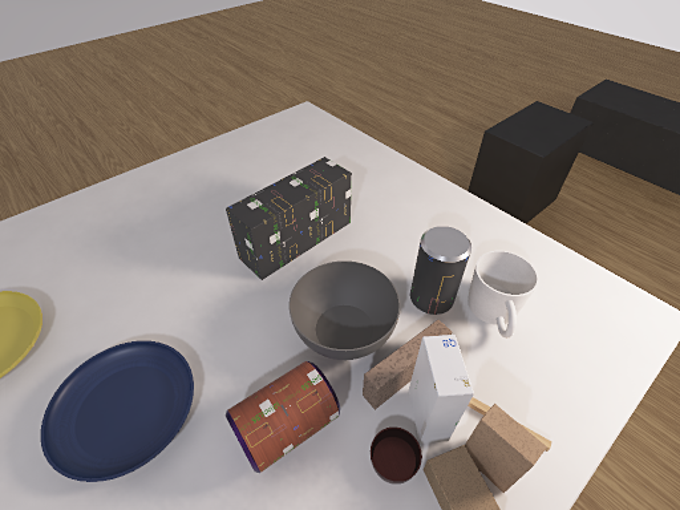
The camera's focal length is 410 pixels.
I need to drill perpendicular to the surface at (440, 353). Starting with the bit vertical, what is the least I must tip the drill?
0 degrees
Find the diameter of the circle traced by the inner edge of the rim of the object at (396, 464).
5 centimetres
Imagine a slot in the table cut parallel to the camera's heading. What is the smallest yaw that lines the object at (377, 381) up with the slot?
52 degrees
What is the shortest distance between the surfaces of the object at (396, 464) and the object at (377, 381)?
3 centimetres
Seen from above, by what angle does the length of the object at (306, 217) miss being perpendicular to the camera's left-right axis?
47 degrees
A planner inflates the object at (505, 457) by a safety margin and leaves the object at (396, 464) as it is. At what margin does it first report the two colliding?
5 centimetres
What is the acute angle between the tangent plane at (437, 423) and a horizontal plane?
90 degrees
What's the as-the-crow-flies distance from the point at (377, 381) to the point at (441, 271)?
16 centimetres
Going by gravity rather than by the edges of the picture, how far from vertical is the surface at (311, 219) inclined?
0 degrees
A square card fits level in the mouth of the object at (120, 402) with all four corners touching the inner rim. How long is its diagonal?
16 centimetres
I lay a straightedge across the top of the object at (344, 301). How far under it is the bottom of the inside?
6 centimetres
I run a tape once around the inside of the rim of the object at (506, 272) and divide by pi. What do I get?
8 centimetres
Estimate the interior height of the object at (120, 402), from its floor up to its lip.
2 centimetres
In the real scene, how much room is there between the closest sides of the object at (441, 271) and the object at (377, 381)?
4 centimetres
